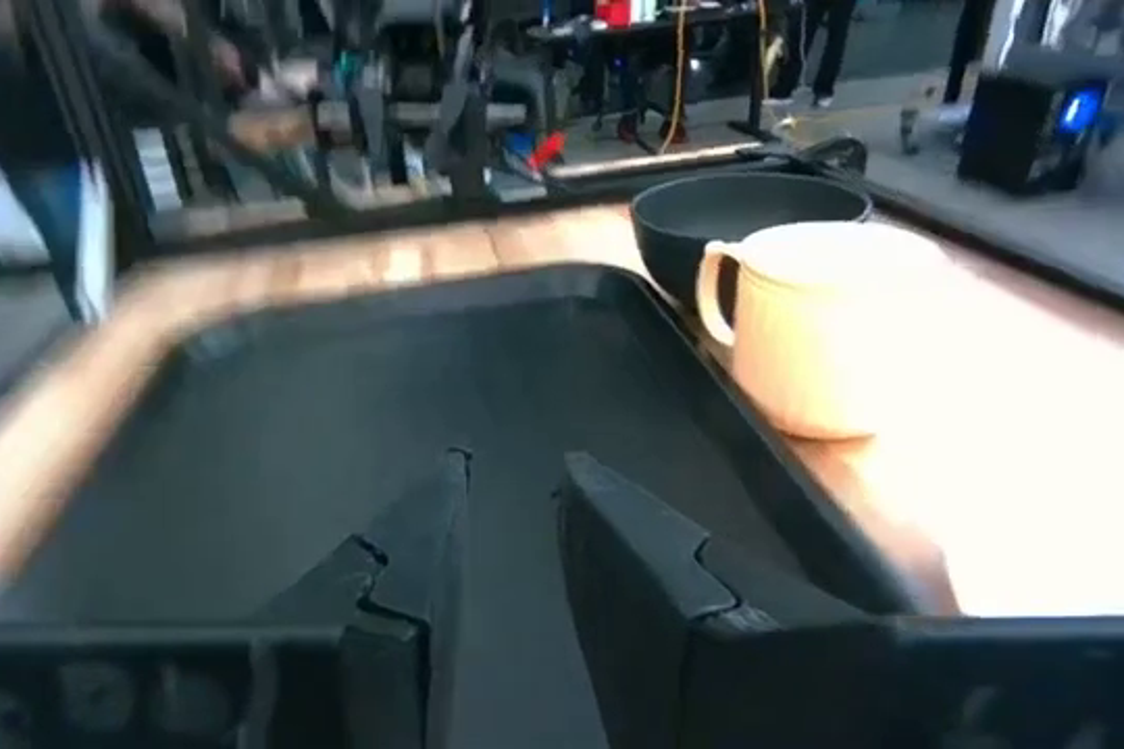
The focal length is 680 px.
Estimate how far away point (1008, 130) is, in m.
3.092
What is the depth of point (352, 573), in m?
0.066
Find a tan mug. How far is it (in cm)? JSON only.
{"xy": [835, 277], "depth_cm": 30.7}
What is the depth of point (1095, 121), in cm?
297.2
